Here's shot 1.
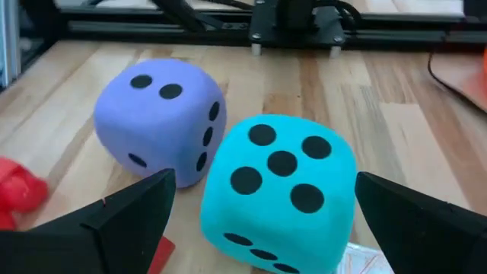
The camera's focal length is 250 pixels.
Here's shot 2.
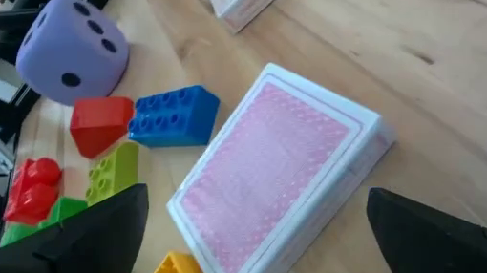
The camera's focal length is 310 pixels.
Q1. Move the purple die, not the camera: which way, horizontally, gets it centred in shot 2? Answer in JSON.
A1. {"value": "right"}

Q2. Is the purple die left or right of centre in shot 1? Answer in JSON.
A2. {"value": "left"}

